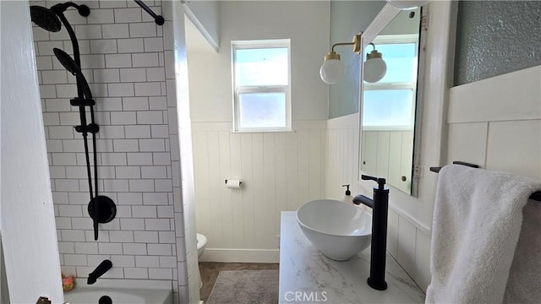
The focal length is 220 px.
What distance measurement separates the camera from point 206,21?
1845 mm

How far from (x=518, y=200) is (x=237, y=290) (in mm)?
2160

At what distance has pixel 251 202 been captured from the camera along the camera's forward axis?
237 centimetres

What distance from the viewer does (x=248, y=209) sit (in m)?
2.38

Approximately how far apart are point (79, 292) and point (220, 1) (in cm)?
257

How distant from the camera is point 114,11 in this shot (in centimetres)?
123

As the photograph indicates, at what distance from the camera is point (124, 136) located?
130cm

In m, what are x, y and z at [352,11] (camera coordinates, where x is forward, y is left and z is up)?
(1.53, -0.56, 0.96)

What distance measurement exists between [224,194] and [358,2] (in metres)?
1.98

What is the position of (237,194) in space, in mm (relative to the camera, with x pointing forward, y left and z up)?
(2363, 344, -451)

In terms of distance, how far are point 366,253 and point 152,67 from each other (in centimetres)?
146

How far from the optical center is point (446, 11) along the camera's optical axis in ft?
2.04

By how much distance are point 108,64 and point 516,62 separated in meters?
1.66

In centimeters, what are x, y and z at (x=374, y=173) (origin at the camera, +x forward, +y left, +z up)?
(114, -53, -11)

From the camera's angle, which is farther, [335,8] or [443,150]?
[335,8]

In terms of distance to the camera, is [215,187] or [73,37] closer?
[73,37]

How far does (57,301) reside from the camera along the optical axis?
423mm

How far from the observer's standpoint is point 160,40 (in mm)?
1235

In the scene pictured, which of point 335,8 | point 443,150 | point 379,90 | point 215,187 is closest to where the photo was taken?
point 443,150

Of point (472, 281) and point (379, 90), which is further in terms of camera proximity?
point (379, 90)

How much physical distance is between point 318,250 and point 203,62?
2.06 metres

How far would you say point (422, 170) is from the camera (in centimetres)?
75

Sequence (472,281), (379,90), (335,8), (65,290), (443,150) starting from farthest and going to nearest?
(335,8) > (65,290) > (379,90) > (443,150) > (472,281)
